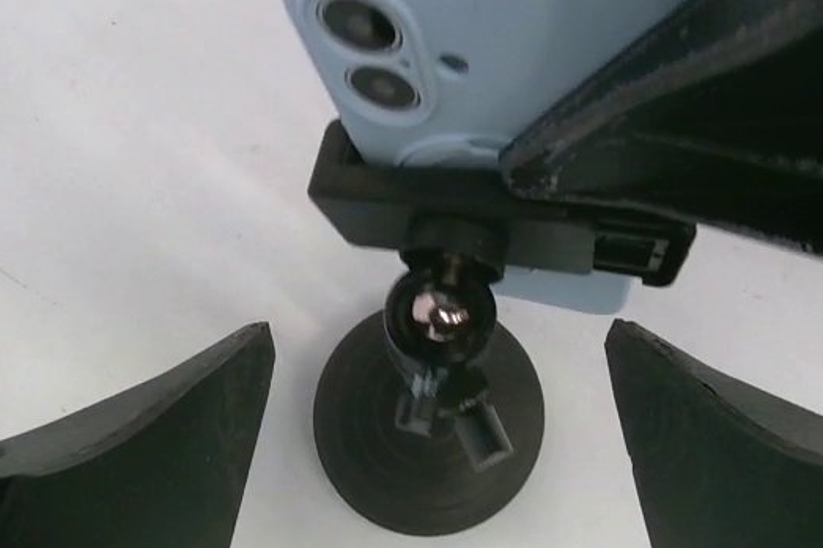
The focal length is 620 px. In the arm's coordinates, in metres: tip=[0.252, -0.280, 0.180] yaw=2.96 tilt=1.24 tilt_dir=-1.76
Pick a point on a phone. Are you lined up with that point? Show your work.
Phone: at (446, 25)
Spot straight below the gripper: (441, 320)
Gap right in the image ≈ 0.000 m
Gap up in the image ≈ 0.038 m
Image right, in the arm's axes = (cos(yaw), sin(yaw)) = (cos(2.96), sin(2.96)) = (-0.984, 0.181)
Image up, in the arm's axes = (-sin(yaw), cos(yaw)) = (-0.181, -0.984)
Move = gap right × image right + gap up × image up = 0.000 × (-0.984, 0.181) + 0.038 × (-0.181, -0.984) = (-0.007, -0.037) m
Goal = tip + move = (0.252, -0.280) + (-0.007, -0.037) = (0.245, -0.317) m
Length of the move = √((-0.007)² + (-0.037)²) = 0.038 m
Lined up (within 0.02 m)? 0.038 ≥ 0.02, so no
